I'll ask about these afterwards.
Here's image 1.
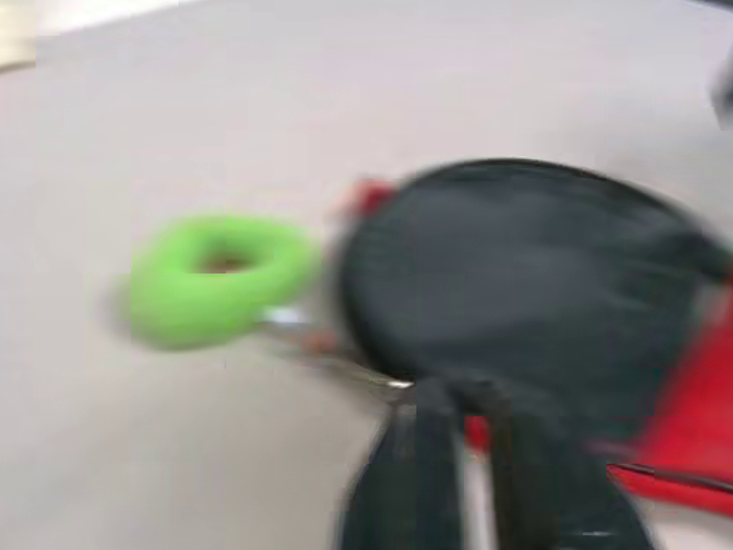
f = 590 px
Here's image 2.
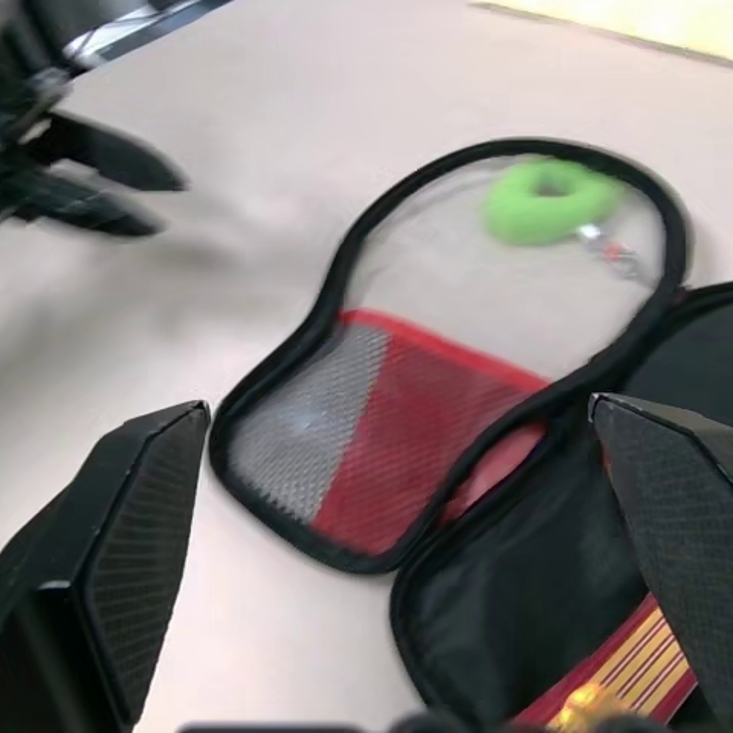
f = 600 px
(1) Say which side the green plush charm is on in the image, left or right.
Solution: right
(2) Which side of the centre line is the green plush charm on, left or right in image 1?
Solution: left
